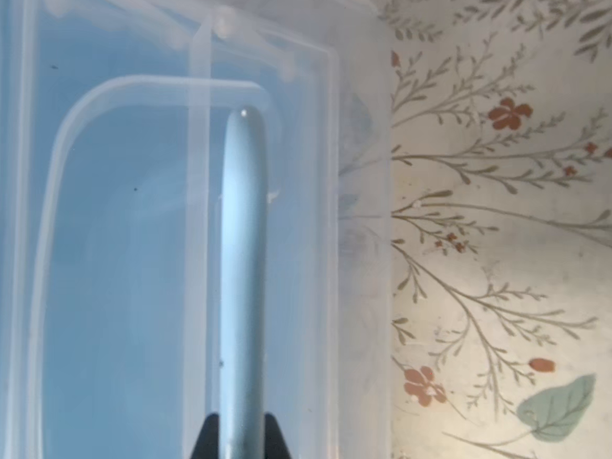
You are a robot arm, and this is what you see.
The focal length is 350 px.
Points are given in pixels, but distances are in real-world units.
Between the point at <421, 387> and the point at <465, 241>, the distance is 0.071 metres.
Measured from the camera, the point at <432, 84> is 0.194 metres away.
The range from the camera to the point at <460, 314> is 0.184 metres.
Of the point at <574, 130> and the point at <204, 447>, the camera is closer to the point at <204, 447>.
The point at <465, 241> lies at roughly 0.185 metres from the camera.
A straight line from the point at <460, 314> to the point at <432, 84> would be 0.108 metres long.
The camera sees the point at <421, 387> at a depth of 0.190 metres.
